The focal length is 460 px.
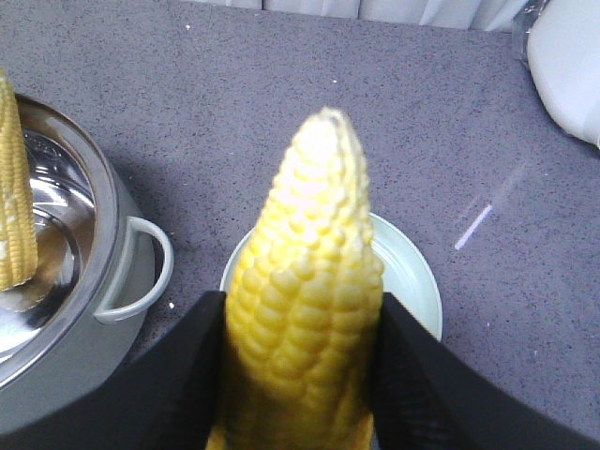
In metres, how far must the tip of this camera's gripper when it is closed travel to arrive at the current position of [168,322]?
0.306

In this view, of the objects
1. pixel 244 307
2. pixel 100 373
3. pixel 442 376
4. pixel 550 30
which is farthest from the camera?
pixel 550 30

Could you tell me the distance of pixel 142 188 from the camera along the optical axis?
0.457 metres

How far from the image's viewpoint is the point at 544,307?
16.54 inches

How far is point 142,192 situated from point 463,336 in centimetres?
32.7

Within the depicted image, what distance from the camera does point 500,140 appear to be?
0.503m

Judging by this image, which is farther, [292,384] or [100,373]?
[100,373]

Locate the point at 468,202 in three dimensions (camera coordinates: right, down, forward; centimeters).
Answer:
(16.9, -0.9, 46.4)

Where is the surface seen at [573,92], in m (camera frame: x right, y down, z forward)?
(0.278, -0.122, 0.473)

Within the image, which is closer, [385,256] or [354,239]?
[354,239]

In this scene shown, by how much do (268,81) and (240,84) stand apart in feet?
0.107

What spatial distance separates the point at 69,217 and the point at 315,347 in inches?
13.91

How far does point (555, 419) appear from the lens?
376mm

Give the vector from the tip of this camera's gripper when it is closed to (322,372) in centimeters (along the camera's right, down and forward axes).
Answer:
(0.5, 0.4, -2.3)

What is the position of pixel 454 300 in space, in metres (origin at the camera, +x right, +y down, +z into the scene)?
(0.139, 0.080, 0.417)

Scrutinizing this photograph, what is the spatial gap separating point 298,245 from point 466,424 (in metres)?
0.046

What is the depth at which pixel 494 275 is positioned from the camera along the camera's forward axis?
1.413ft

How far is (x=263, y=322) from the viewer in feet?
0.320

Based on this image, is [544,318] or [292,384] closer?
[292,384]

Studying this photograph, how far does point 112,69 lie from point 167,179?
169 millimetres

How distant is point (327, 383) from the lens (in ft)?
0.321

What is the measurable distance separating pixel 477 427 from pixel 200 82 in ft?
1.686

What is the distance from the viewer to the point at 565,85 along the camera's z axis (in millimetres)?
479

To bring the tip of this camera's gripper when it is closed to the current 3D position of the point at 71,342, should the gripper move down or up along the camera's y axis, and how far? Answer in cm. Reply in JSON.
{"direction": "down", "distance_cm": 5.2}

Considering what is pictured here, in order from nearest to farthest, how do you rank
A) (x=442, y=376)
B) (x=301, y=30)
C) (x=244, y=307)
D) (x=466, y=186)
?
(x=442, y=376) → (x=244, y=307) → (x=466, y=186) → (x=301, y=30)

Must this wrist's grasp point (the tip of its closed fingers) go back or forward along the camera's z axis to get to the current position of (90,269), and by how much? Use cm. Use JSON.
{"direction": "forward", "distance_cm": 17.5}

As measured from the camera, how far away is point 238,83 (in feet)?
1.733
